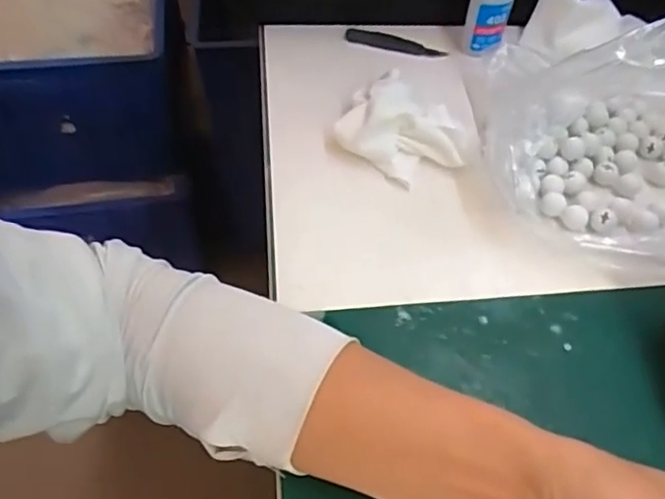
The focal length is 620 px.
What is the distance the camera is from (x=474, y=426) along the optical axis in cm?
26.1

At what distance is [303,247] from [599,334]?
0.22 metres

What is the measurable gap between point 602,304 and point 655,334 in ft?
0.11

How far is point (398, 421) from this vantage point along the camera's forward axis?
27.1cm

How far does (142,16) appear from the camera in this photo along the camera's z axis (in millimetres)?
1089

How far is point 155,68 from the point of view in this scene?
0.91 m

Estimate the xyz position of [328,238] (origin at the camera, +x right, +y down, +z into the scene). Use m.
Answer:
(-0.002, -0.008, 0.465)

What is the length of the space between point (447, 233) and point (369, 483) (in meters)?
0.21

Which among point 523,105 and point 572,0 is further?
point 572,0

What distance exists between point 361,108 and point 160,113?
0.63 meters

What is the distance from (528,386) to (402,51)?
11.68 inches

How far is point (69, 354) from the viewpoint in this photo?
0.904 ft

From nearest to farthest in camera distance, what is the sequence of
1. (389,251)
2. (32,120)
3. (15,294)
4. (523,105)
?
1. (15,294)
2. (523,105)
3. (389,251)
4. (32,120)

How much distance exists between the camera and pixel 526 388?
1.103 feet

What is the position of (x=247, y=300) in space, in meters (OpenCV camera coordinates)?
(-0.041, 0.025, 0.312)

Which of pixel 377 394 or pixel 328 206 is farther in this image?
pixel 328 206

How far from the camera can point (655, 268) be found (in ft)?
1.23

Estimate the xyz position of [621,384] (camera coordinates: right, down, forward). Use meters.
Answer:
(0.166, 0.077, 0.344)

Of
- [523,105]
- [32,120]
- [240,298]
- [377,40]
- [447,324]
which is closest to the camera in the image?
[240,298]

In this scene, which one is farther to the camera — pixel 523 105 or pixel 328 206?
pixel 328 206

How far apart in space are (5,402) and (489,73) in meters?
0.38

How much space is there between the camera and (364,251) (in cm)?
46.1

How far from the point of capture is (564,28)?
1.710 ft
